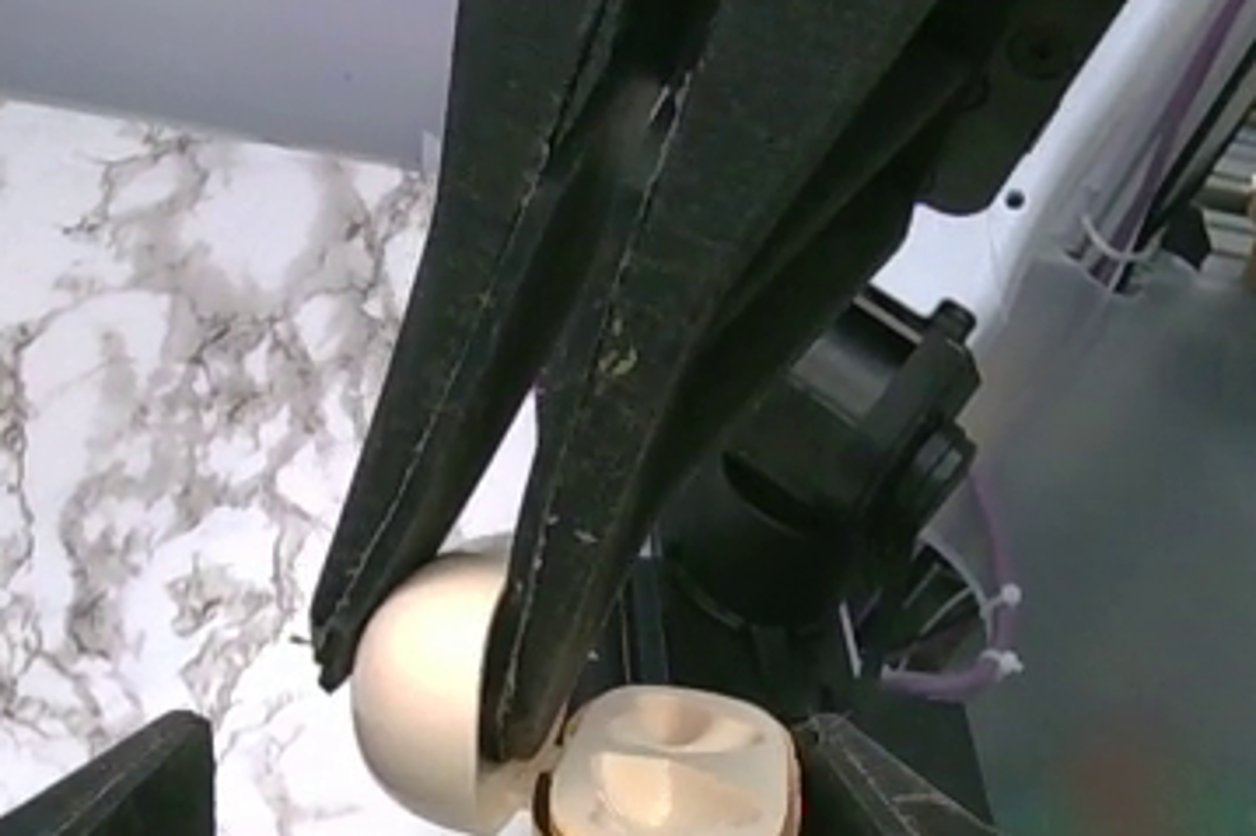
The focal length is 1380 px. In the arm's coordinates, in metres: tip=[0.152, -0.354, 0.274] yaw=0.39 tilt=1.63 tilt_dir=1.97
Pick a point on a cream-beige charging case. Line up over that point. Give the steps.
Cream-beige charging case: at (662, 799)
Spot straight below the gripper: (499, 752)
Gap right in the picture ≈ 0.010 m
Gap up in the picture ≈ -0.023 m
Picture right, in the arm's axes = (cos(yaw), sin(yaw)) = (cos(0.39), sin(0.39)) = (0.925, 0.380)
Picture up, in the arm's axes = (-sin(yaw), cos(yaw)) = (-0.380, 0.925)
Move = gap right × picture right + gap up × picture up = 0.010 × (0.925, 0.380) + (-0.023) × (-0.380, 0.925) = (0.018, -0.017) m
New position = tip + move = (0.152, -0.354) + (0.018, -0.017) = (0.170, -0.371) m
Distance to move = √(0.018² + (-0.017)²) = 0.025 m
Already lined up (within 0.02 m)? 0.025 ≥ 0.02, so no
